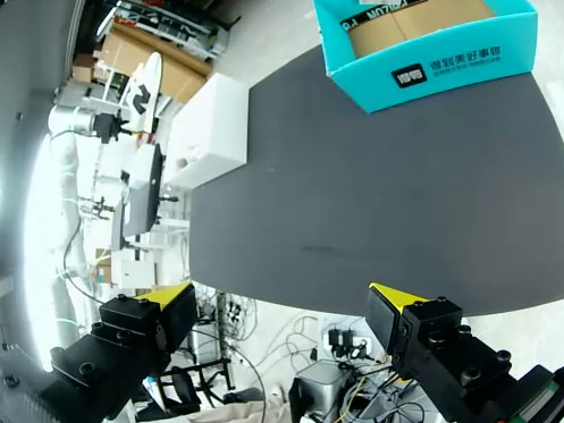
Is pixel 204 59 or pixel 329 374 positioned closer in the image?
pixel 329 374

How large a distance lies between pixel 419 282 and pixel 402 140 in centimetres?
26.6

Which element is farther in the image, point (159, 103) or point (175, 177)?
point (159, 103)

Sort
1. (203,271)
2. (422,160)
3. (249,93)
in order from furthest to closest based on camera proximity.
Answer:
(203,271)
(249,93)
(422,160)

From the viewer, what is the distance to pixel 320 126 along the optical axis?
547 millimetres

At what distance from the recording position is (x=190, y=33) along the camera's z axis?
8.948ft

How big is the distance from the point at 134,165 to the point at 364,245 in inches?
77.75

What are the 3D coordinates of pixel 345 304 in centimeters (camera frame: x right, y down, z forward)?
(12.9, 19.0, 45.3)

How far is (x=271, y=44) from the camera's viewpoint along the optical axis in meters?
2.17

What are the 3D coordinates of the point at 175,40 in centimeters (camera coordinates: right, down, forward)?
(-157.4, -248.8, 259.7)

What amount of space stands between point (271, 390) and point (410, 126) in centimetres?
195.3

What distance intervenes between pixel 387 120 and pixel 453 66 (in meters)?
0.18

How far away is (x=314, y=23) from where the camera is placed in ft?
5.74

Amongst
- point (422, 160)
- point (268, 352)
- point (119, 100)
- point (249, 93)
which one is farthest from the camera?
point (119, 100)

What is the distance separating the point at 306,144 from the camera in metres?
0.57

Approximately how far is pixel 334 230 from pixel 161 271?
3.65 meters

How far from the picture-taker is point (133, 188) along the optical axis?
204.1cm

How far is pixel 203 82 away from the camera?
3274 millimetres

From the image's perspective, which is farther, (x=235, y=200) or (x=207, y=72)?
(x=207, y=72)

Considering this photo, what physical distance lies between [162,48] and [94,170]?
2.31 metres

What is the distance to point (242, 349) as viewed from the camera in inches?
71.58

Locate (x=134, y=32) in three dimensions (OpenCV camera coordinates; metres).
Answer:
(-2.072, -2.469, 2.156)

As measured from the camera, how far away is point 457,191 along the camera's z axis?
32.5 cm
